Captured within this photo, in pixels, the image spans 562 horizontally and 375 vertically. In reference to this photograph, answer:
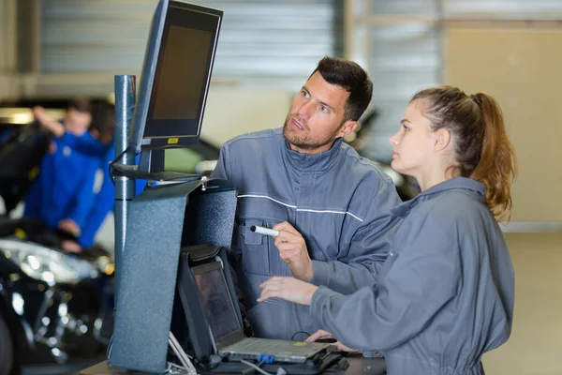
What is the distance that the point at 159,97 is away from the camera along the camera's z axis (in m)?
2.02

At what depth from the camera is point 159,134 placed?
207cm

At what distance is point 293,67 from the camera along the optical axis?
11.7 meters

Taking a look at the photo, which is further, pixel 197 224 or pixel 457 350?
pixel 197 224

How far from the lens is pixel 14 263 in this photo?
3.98 meters

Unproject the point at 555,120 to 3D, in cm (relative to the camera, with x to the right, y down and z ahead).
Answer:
(377, -92, 1206)

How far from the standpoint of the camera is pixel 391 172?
857cm

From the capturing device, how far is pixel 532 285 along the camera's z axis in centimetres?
768

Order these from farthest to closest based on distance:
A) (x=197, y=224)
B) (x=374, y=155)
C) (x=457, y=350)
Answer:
(x=374, y=155)
(x=197, y=224)
(x=457, y=350)

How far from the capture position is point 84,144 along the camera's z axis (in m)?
5.61

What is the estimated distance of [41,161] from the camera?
509cm

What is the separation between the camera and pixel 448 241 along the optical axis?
1.86 metres

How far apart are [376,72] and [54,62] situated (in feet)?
13.8

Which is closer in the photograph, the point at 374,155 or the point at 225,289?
the point at 225,289

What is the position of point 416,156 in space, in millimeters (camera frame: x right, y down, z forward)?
(310, -72, 2016)

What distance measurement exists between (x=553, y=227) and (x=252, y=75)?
183 inches

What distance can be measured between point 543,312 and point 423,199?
192 inches

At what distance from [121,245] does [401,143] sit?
0.72 m

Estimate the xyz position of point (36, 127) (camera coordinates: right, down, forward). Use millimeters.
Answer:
(-1446, -357, 5195)

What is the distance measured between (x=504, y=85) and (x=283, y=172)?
989cm

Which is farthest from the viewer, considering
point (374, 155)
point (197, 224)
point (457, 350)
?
point (374, 155)

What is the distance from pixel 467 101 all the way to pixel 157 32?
0.73m
